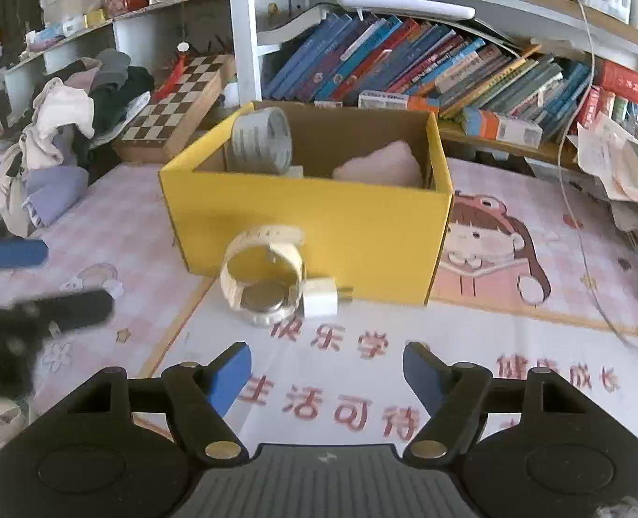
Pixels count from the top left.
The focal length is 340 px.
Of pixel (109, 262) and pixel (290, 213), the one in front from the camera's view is pixel (290, 213).
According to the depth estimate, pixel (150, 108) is 23.0 inches from the camera.
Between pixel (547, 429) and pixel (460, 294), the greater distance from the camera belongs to pixel (460, 294).
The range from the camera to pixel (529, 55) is 19.1 inches.
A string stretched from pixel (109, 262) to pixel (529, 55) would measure 29.9 inches.
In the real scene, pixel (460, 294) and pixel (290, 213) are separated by 7.1 inches, point to point.
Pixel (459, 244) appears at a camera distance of 15.0 inches.
